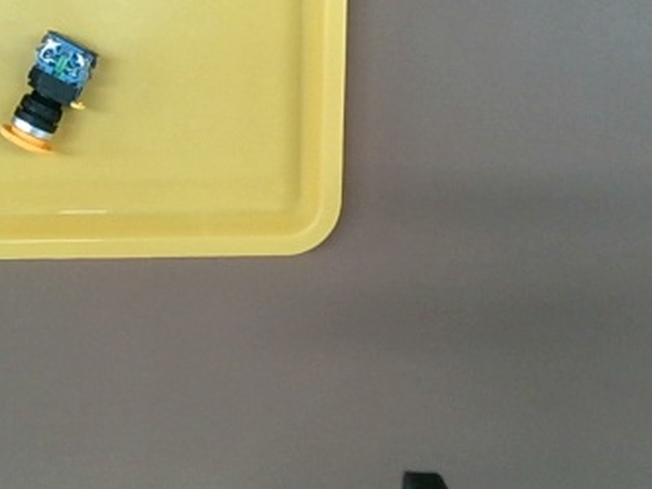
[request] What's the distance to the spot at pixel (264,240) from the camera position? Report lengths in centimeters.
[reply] Around 52.1 centimeters.
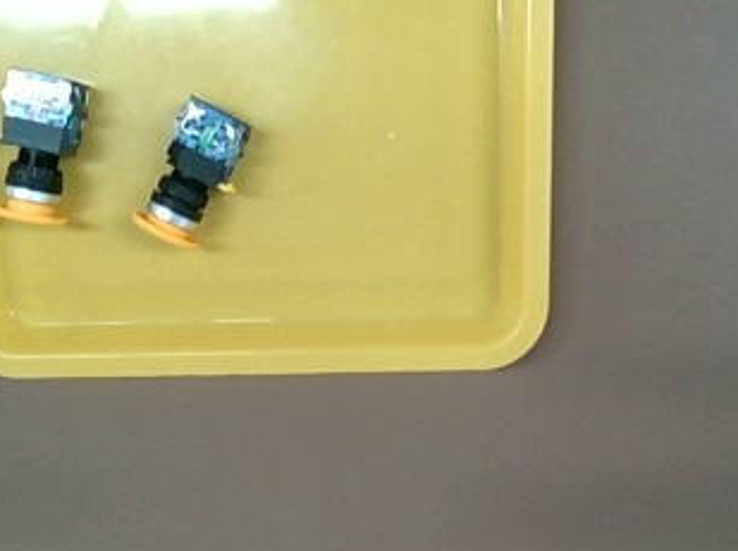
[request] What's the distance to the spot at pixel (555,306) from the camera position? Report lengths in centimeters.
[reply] Around 53.2 centimeters.
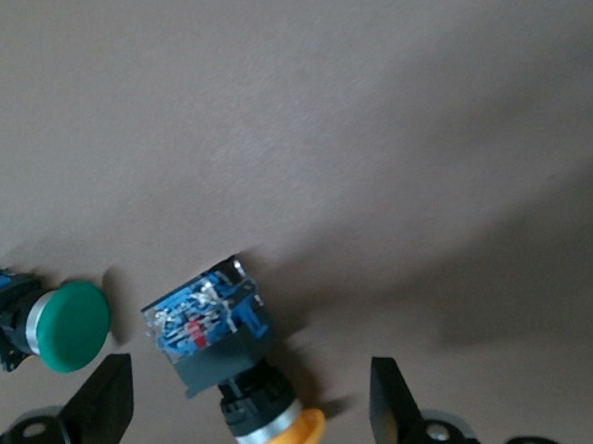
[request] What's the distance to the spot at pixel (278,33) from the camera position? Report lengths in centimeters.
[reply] Around 17.4 centimeters.
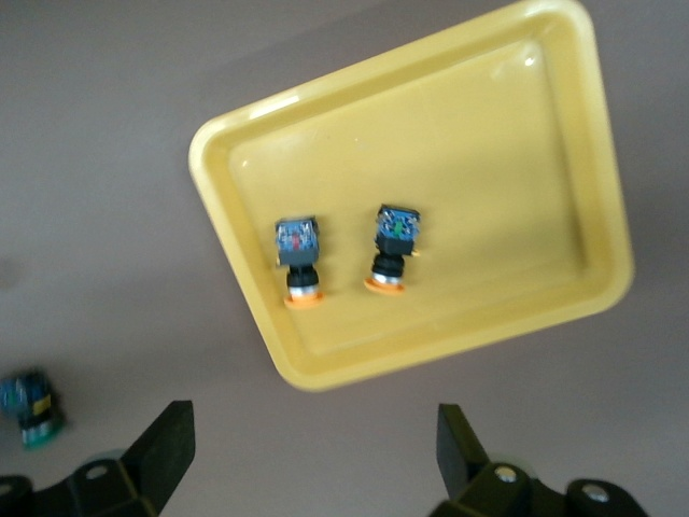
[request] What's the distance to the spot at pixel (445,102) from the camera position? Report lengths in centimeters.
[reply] Around 35.3 centimeters.
